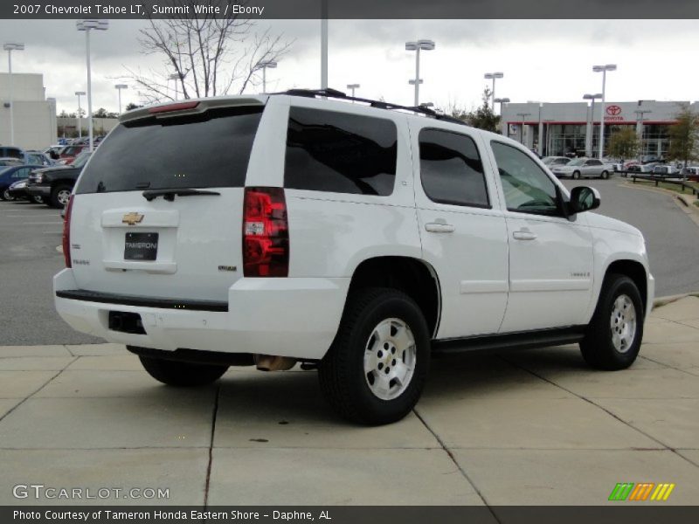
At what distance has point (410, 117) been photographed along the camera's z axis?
600cm

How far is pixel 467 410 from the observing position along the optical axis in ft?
19.9

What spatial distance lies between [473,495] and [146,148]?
298 cm

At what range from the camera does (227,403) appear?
6.18 m

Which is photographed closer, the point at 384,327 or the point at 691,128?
the point at 384,327

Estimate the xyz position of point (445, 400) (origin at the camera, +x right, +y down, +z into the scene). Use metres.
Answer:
(0.69, 0.99, 6.39)

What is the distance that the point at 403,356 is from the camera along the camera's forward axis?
223 inches

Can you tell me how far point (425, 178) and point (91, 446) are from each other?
2.69 metres

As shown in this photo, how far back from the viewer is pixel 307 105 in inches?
211

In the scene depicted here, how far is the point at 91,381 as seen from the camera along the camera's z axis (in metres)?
6.86

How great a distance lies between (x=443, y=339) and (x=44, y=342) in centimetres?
445

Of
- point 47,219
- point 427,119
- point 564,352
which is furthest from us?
point 47,219

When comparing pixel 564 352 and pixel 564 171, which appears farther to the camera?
pixel 564 171

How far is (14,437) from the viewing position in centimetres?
519

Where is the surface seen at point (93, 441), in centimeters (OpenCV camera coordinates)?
(-148, 104, 514)

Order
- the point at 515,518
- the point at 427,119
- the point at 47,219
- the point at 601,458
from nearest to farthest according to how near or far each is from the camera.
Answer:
the point at 515,518 < the point at 601,458 < the point at 427,119 < the point at 47,219

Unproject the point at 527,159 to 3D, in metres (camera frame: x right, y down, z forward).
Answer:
(1.40, -0.81, 7.02)

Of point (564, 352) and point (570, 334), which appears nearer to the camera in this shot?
point (570, 334)

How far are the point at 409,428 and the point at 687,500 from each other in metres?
1.76

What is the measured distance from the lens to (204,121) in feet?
18.0

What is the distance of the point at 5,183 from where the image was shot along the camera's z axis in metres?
33.9

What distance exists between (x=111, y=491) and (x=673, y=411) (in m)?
3.88

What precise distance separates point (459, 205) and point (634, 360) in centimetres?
279
